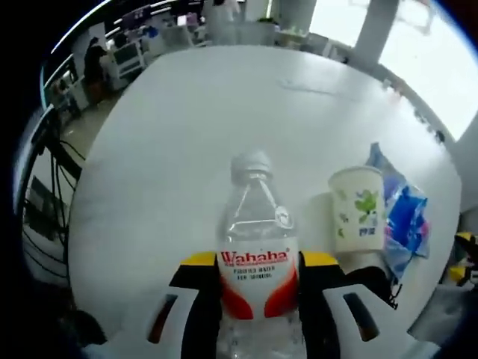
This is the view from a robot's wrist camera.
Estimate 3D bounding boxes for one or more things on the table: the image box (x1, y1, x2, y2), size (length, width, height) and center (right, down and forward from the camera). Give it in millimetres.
- white paper cup: [329, 166, 385, 253], [81, 57, 66], [117, 38, 130] mm

